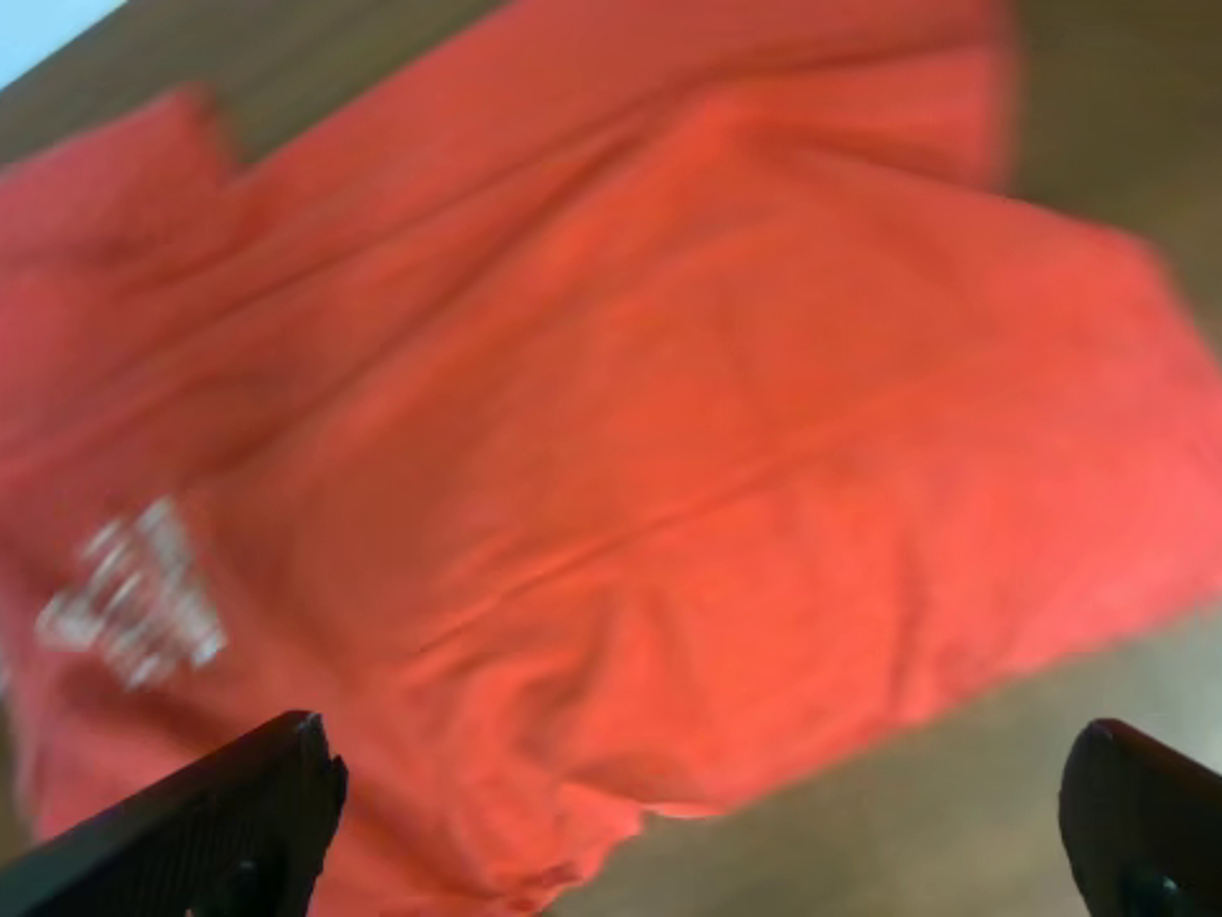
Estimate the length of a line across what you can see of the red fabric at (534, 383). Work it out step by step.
Real size ≈ 42.8 cm
Edge pixels: (398, 78), (723, 805)
Size in the image = √((723 - 398)² + (805 - 78)²) = 796 px
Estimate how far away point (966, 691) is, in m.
0.36
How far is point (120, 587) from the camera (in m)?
0.47
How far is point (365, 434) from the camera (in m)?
0.45
